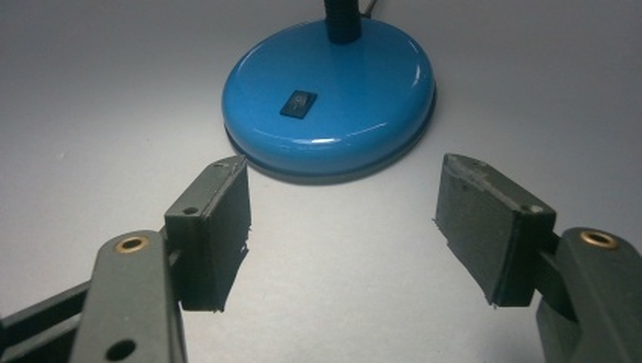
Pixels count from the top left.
Query: Tell which is farther away: the point at [389, 289] or the point at [102, 73].
Result: The point at [102, 73]
Query: How much distance separates the camera from the point at [38, 269] (centimetres)?
Result: 18.4 cm
Query: The point at [206, 76] and the point at [377, 162]: which is further from the camera?
Result: The point at [206, 76]
